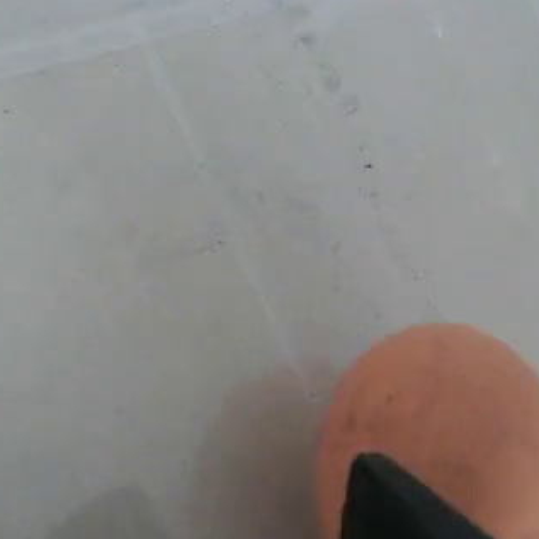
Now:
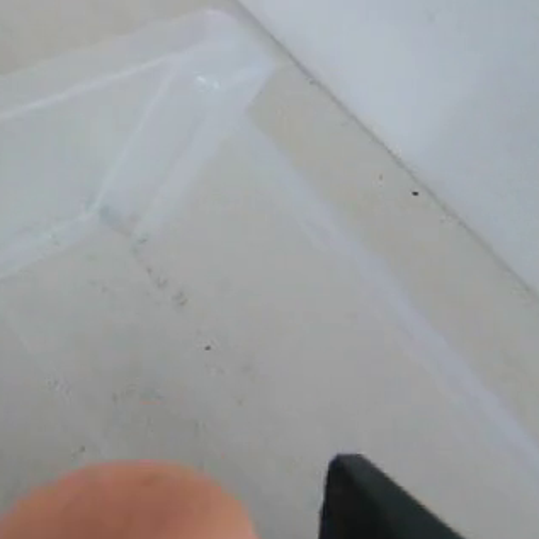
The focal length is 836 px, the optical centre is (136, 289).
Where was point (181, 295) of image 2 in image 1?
[348, 103]
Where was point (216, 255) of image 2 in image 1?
[391, 69]
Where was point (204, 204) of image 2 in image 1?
[387, 9]
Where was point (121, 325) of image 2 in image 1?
[282, 121]
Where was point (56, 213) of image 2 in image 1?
out of view
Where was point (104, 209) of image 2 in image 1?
out of view
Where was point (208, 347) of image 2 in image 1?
[367, 167]
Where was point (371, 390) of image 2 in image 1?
[525, 252]
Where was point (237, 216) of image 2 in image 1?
[419, 31]
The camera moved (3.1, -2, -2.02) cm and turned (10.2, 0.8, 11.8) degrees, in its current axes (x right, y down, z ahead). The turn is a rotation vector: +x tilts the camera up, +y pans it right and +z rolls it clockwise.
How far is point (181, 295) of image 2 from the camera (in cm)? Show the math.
Match in image 1: (348, 103)
Lens distortion: small
With the camera's turn undone = (348, 103) rotated by (-10.2, -0.8, -11.8) degrees = (304, 217)
Parallax in x = 304 - 181 = 123 px
Pixels from centre = 304 - 136 = 168 px
Depth = (focal length × move right - pixels from centre × move ahead) / parallax = (836 × 3.1 - 168 × (-2.02)) / 123 = (2591.6 - (-339.36)) / 123 = 2930.96 / 123 = 23.8 cm
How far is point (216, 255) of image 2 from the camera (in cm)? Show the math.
Match in image 1: (391, 69)
Lens distortion: small
With the camera's turn undone = (391, 69) rotated by (-10.2, -0.8, -11.8) degrees = (336, 178)
Parallax in x = 336 - 216 = 120 px
Pixels from centre = 336 - 136 = 200 px
Depth = (focal length × move right - pixels from centre × move ahead) / parallax = (836 × 3.1 - 200 × (-2.02)) / 120 = (2591.6 - (-404)) / 120 = 2995.6 / 120 = 25.0 cm
